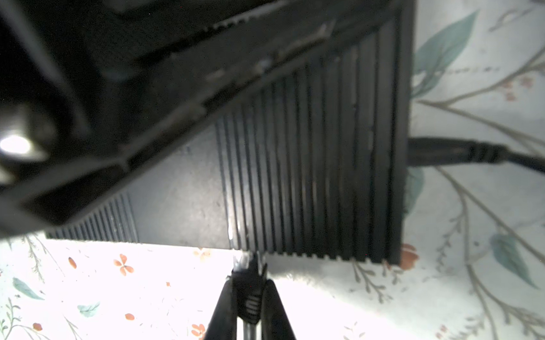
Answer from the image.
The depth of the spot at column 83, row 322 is 5.5 inches.
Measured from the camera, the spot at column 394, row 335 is 4.0 inches away.
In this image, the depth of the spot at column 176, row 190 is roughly 2.7 inches.
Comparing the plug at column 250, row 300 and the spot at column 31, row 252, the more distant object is the spot at column 31, row 252.
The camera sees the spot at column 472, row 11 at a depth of 2.7 inches.
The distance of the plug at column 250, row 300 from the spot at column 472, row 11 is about 4.4 inches.
